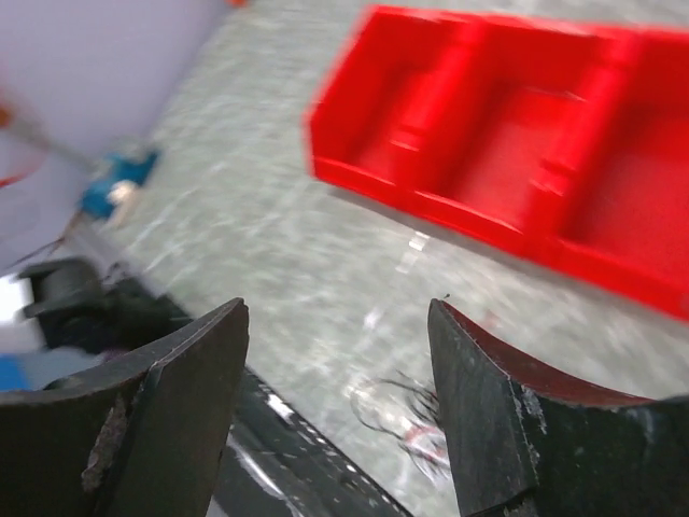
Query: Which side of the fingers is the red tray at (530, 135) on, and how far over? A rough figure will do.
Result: 168 millimetres right
